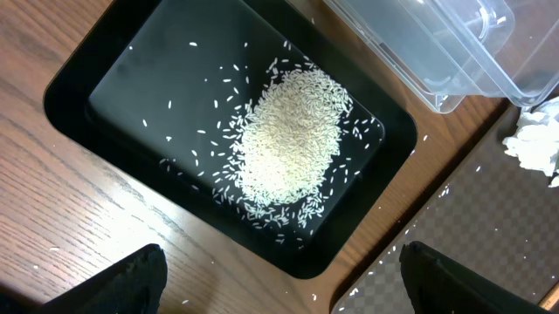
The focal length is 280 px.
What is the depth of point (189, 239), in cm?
27.9
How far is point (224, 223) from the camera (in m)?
0.27
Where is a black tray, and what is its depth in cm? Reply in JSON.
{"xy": [134, 68], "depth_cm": 24.4}
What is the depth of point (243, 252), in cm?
29.2
